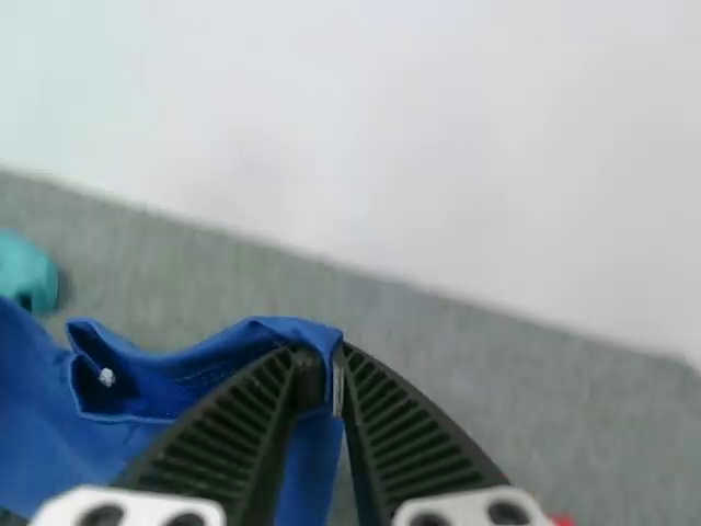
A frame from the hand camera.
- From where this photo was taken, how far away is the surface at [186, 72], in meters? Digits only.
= 0.465
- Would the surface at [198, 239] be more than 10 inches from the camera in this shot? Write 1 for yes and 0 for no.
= 1
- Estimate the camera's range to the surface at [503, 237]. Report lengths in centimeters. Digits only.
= 54.7
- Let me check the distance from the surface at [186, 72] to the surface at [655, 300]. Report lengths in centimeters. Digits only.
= 56.7
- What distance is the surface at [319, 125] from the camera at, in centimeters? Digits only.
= 48.6
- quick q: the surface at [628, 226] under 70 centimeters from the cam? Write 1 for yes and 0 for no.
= 1
